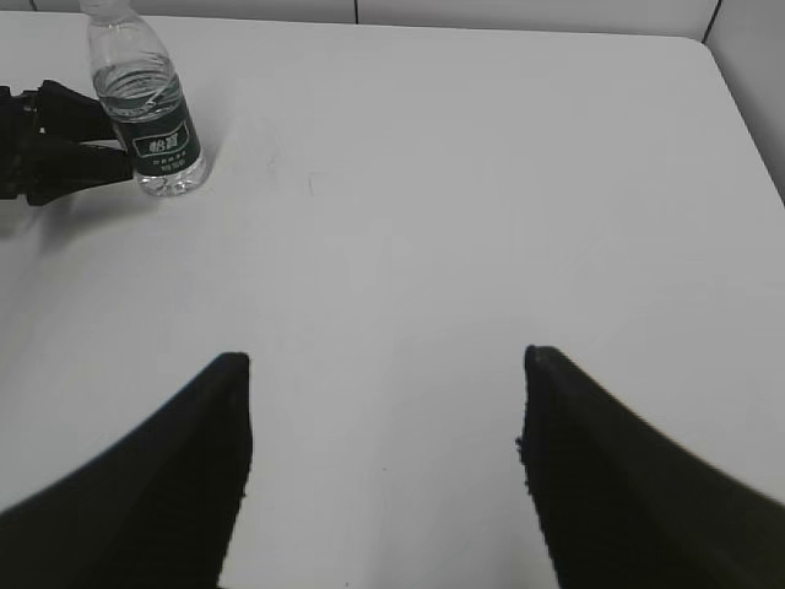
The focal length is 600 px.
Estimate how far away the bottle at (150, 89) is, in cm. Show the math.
Physical size ≈ 5.5 cm
Opposite edges: (103, 107), (178, 80)
Size in pixels = sqrt((178 - 103)^2 + (107 - 80)^2) = 80 px
Depth = focal length * physical size / size in pixels = 600 * 5.5 / 80 = 41.2 cm
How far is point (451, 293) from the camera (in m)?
0.44
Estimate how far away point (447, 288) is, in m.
0.44
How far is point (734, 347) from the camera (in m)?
0.41
